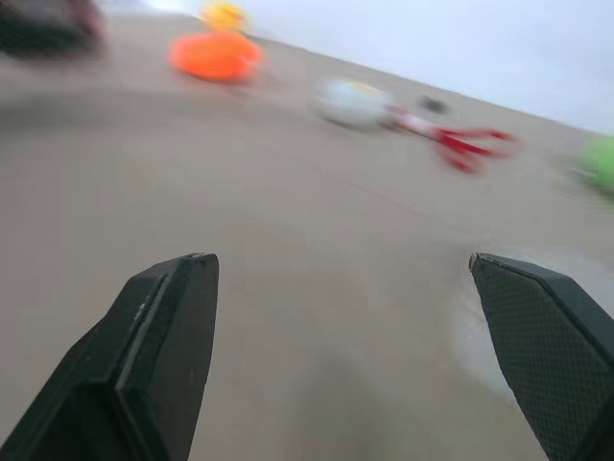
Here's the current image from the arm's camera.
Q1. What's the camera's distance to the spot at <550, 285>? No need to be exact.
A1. 7 cm

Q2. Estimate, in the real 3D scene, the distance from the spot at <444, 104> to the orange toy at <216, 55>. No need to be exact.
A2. 31 cm

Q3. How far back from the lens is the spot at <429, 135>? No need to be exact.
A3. 39 cm

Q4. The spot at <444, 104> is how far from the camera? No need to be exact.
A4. 53 cm

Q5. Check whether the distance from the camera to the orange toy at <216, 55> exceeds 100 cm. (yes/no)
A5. no

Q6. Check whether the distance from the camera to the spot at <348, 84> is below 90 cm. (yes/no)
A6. yes

